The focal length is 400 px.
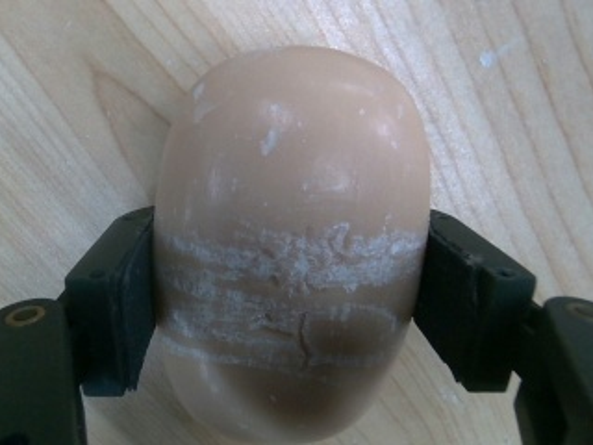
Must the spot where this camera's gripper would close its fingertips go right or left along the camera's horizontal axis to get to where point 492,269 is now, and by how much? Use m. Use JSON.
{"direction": "right", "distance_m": 0.035}

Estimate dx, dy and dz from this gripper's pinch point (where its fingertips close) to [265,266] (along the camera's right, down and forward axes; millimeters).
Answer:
(-4, 1, -42)

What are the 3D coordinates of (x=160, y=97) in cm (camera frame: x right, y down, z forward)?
(-3.2, -2.9, 9.1)

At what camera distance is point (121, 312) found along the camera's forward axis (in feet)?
0.214

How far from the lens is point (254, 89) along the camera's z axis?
67mm

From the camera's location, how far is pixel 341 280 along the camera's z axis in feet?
0.240

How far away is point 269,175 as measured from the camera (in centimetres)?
6.7

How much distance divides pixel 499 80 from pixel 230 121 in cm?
6.7

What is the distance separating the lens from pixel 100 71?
0.289 feet

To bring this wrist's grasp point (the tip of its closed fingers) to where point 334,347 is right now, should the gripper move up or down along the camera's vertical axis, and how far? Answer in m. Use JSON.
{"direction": "down", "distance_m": 0.017}

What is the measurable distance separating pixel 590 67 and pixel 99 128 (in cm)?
11.5

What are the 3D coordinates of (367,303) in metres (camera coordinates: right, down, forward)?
(0.013, 0.015, 0.076)

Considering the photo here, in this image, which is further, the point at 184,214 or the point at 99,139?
the point at 99,139

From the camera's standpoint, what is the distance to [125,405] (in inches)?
4.48

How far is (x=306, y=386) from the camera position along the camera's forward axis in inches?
3.09

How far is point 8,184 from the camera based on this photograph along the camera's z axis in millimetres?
93

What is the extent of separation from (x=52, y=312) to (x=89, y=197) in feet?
0.136

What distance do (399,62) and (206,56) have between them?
0.044 meters

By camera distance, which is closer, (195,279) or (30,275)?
(195,279)

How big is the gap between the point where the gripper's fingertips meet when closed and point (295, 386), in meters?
0.043

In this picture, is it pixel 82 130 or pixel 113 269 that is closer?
pixel 113 269

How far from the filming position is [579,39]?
9.7 centimetres

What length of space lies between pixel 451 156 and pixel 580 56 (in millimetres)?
35

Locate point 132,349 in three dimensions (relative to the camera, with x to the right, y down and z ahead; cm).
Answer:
(-3.0, 2.3, 7.0)

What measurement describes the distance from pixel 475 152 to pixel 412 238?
0.038 m
